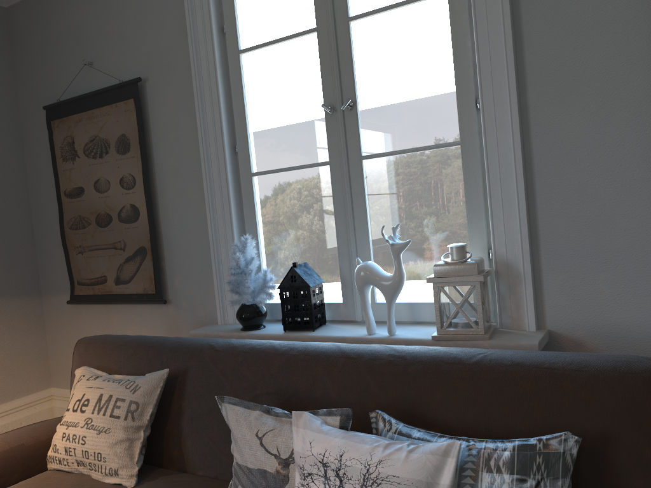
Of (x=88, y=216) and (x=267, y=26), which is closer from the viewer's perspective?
(x=267, y=26)

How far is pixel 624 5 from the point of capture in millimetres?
1744

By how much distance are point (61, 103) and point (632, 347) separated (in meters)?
2.96

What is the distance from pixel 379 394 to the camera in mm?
1595

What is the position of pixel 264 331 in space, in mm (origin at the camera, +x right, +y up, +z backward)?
(-257, -386, -2387)

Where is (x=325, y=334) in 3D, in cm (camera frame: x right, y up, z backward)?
(0, -37, -220)

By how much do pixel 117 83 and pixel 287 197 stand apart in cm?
113

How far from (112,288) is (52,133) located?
96cm

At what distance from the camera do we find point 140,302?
2.91 metres

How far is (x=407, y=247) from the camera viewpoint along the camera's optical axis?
2.23 meters

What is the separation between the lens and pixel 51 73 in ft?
10.5

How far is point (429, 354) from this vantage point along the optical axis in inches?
62.4

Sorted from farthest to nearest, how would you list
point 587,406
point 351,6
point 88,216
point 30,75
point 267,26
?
point 30,75 → point 88,216 → point 267,26 → point 351,6 → point 587,406

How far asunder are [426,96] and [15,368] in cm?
277

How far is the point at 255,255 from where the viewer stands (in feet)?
8.02

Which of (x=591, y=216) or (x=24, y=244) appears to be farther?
(x=24, y=244)

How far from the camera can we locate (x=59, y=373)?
11.2 feet

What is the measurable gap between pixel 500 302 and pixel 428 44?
3.24ft

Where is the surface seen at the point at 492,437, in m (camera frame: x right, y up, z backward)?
(0.42, -0.50, -1.42)

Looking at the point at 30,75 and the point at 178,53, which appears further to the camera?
the point at 30,75

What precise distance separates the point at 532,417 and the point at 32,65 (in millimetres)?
3251

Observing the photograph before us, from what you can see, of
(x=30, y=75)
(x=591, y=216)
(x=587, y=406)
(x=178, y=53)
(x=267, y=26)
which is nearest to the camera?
(x=587, y=406)

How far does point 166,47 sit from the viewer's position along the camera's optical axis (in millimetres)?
2729
